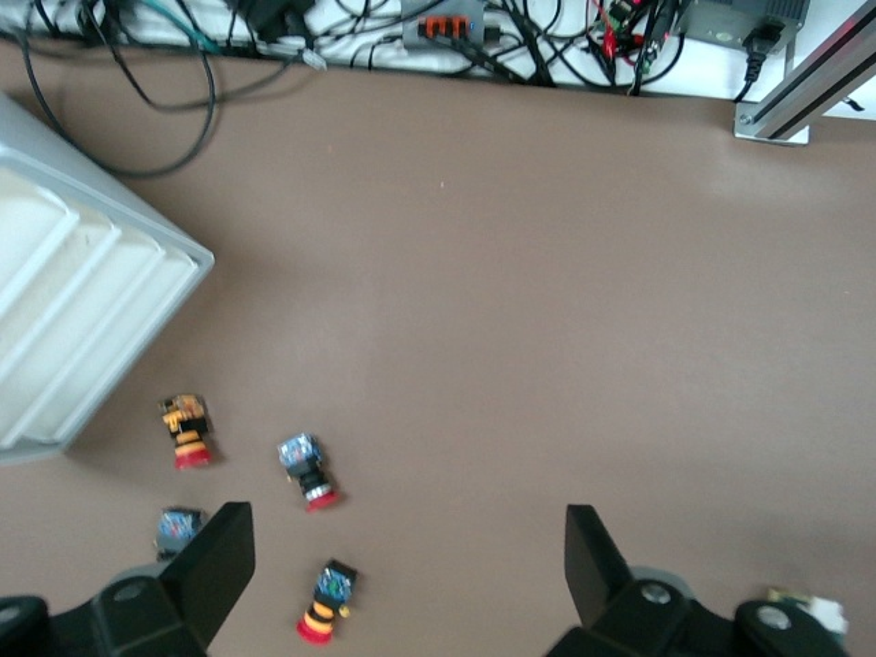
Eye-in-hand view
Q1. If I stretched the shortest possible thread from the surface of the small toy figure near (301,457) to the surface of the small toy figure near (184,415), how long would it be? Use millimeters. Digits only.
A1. 78

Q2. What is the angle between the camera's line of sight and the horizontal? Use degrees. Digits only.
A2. 83

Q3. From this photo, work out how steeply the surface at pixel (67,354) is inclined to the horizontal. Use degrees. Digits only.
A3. 85

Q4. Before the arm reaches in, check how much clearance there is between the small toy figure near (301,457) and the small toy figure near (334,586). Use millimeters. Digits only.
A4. 56

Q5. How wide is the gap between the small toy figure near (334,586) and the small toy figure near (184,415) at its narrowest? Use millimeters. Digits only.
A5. 170

